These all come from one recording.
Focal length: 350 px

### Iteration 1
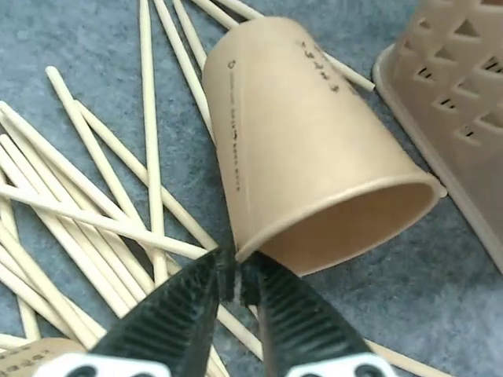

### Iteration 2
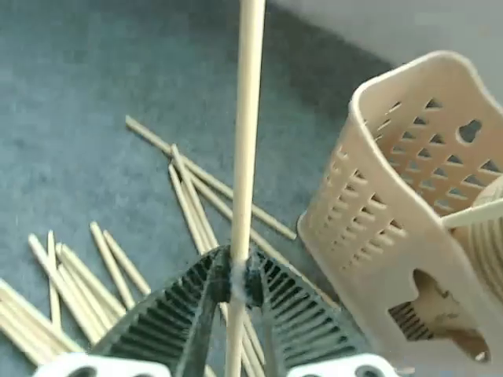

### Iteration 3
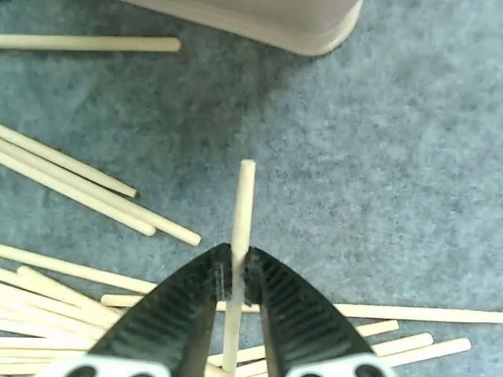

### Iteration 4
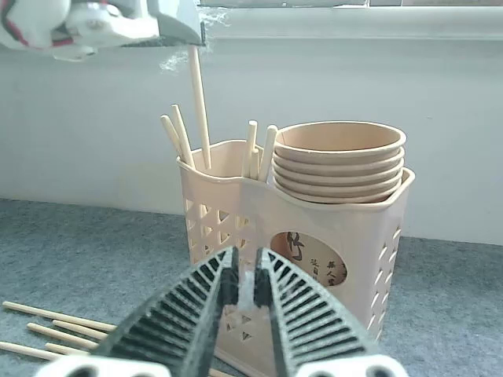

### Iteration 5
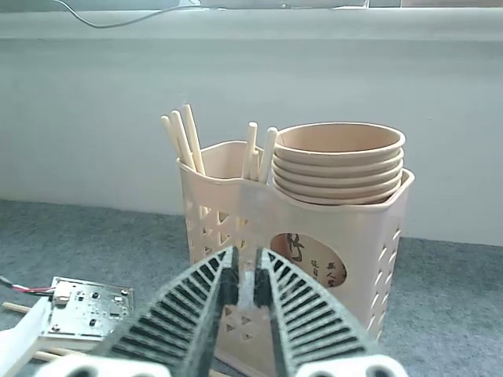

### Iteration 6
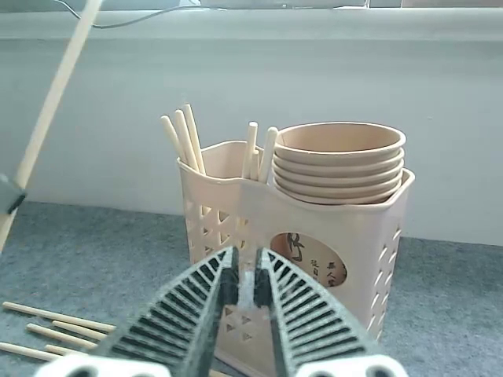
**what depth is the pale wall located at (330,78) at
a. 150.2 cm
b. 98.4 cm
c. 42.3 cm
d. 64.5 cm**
c. 42.3 cm

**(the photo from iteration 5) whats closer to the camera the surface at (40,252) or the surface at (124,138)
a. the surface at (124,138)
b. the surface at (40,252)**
b. the surface at (40,252)

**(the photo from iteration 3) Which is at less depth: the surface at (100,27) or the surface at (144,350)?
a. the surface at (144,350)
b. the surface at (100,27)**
a. the surface at (144,350)

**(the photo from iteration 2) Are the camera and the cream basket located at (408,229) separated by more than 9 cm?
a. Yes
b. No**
a. Yes

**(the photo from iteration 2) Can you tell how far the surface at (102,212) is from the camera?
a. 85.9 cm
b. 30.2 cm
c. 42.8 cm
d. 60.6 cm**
b. 30.2 cm

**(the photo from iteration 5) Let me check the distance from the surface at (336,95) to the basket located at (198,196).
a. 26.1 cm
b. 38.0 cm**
a. 26.1 cm

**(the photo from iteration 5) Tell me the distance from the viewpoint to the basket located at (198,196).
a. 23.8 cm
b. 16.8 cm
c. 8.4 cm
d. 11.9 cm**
a. 23.8 cm

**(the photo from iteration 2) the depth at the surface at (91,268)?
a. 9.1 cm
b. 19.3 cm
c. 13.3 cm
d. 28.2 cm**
d. 28.2 cm

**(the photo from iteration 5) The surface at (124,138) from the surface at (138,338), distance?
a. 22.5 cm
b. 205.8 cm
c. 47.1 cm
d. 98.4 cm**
c. 47.1 cm

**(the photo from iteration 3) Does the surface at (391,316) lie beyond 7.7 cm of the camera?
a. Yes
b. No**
a. Yes

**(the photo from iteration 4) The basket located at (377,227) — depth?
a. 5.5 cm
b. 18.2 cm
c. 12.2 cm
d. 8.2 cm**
b. 18.2 cm

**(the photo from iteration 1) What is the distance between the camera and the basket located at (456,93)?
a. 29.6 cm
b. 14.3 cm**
b. 14.3 cm

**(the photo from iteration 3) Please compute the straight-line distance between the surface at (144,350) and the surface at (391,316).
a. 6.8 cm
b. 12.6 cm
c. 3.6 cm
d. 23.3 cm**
b. 12.6 cm

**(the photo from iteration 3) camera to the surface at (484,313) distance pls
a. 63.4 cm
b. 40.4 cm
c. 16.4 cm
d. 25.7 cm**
c. 16.4 cm

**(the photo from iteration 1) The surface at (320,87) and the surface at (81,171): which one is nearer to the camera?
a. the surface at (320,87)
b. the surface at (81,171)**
a. the surface at (320,87)

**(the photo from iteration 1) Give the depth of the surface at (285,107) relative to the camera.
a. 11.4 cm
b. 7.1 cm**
a. 11.4 cm

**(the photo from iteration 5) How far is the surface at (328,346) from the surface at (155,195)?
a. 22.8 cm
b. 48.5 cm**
b. 48.5 cm

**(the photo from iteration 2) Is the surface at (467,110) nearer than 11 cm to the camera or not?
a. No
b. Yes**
a. No

